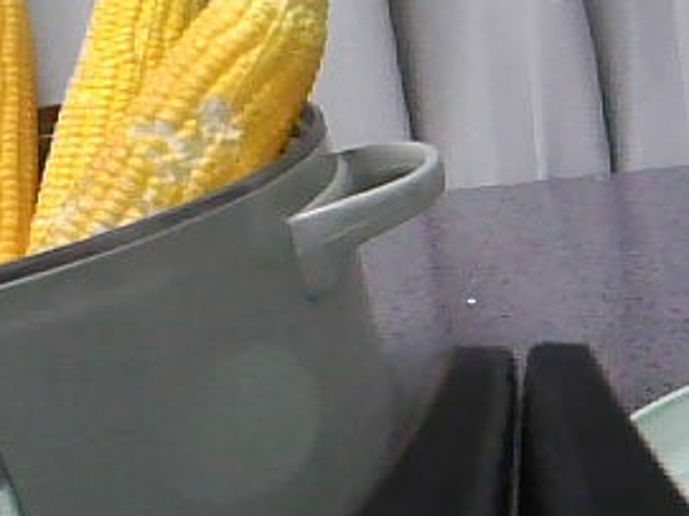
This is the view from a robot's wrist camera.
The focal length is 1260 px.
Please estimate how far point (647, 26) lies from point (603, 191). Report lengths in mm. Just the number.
113

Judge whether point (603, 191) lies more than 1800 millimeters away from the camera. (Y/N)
N

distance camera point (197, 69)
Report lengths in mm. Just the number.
387

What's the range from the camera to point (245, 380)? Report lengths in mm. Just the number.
346

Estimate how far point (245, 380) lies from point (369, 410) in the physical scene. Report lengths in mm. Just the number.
64

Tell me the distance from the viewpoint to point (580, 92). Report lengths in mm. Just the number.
780

